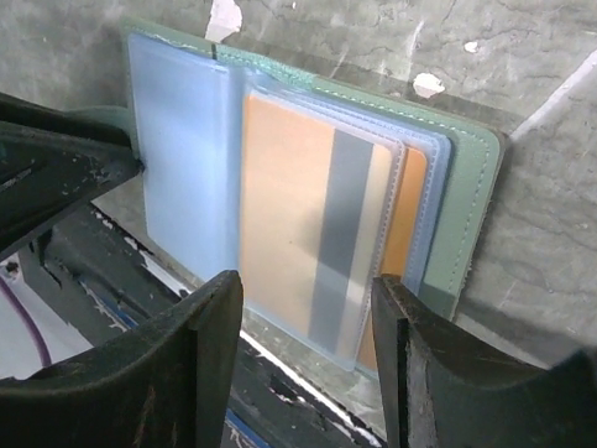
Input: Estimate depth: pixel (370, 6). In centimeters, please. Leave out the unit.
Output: 13.3
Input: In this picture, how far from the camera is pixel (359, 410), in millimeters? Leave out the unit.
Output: 195
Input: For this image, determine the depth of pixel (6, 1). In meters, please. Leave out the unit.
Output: 0.267
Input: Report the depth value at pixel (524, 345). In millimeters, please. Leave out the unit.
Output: 137
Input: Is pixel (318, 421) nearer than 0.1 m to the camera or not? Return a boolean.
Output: False
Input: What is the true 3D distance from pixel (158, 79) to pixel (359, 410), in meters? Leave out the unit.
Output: 0.152
